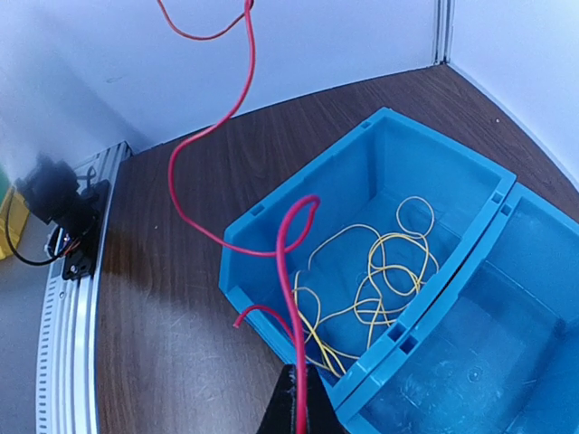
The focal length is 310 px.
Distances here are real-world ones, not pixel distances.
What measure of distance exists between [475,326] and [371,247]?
0.466 ft

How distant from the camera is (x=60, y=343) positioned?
1.055ft

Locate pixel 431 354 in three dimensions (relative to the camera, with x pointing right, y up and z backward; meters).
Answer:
(0.130, -0.132, -0.250)

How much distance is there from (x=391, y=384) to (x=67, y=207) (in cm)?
47.8

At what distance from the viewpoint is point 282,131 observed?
48.4cm

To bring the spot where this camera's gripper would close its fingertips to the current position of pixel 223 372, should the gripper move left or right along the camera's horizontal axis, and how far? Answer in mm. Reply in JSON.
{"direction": "left", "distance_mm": 74}

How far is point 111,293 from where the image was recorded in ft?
1.182

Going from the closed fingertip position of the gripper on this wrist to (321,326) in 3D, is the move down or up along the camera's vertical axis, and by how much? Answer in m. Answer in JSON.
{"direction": "down", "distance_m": 0.056}

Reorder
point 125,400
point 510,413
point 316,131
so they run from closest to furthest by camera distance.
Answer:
point 510,413, point 125,400, point 316,131

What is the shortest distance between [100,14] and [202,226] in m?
0.405

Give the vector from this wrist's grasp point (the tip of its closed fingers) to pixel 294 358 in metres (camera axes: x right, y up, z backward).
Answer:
(-0.001, -0.058, -0.131)

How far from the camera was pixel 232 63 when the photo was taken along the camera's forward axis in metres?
0.511

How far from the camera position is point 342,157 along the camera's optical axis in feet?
0.913

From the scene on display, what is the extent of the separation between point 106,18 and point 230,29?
221 mm

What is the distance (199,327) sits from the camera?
31.4cm

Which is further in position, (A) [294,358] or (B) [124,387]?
(B) [124,387]

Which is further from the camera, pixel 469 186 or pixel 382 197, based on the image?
pixel 382 197

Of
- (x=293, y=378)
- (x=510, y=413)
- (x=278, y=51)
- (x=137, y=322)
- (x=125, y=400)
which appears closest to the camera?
(x=293, y=378)

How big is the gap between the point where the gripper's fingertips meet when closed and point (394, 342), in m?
0.097

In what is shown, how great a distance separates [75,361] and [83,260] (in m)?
0.156

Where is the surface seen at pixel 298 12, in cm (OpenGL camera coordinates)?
(0.7, 35.9, -46.2)

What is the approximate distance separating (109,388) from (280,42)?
0.599m

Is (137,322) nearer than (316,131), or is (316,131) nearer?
(137,322)

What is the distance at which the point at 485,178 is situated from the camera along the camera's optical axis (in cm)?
23.4

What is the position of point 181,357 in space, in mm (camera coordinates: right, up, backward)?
(-123, -156, -296)

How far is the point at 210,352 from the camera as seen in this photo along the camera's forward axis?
295 mm

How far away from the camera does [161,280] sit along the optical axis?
359 mm
